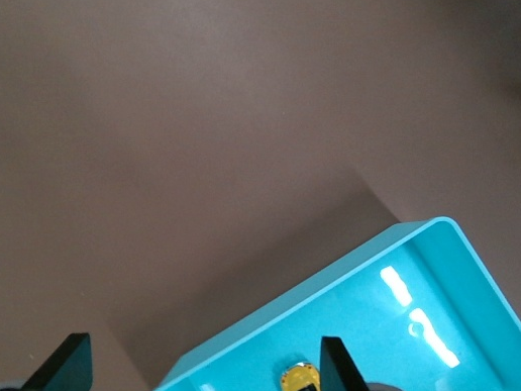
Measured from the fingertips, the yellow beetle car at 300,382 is 284 millimeters away.
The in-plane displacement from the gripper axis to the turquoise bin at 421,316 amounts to 220 millimeters to the right and 97 millimeters down.
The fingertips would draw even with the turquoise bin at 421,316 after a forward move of 255 millimeters.
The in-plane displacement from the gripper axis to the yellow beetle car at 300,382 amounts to 81 millimeters to the right and 154 millimeters down.
